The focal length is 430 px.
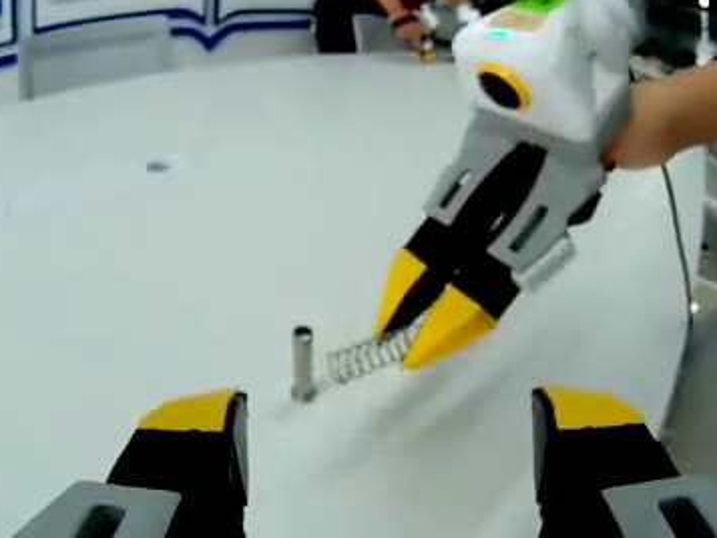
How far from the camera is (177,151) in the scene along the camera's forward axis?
0.55 metres

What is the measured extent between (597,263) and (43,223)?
0.61 metres

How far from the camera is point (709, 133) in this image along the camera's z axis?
18.1cm

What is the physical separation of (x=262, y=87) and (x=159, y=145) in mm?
383

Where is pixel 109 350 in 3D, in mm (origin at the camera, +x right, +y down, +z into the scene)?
(-181, 66, 271)

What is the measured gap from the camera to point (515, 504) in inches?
8.29

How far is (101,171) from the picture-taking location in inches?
18.90

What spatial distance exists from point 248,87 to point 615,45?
85.8cm

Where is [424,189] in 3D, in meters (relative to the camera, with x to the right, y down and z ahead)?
(0.082, -0.098, 0.519)

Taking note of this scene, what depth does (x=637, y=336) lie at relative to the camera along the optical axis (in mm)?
323

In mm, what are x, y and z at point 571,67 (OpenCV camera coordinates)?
(82, -75, 136)

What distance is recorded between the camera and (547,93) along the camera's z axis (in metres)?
0.14

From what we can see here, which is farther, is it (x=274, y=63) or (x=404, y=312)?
(x=274, y=63)

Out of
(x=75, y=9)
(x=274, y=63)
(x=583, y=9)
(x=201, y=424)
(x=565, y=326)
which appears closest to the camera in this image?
(x=201, y=424)

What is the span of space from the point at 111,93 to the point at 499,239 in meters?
0.92

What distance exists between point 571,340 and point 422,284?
0.19m

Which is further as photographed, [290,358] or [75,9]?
[75,9]

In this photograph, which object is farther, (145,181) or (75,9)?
(75,9)

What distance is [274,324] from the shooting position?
0.32 m

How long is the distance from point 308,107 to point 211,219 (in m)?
0.43

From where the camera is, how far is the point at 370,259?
393 millimetres

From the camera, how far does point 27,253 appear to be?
1.085ft

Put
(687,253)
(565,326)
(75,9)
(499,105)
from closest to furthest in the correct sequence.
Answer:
1. (499,105)
2. (565,326)
3. (687,253)
4. (75,9)
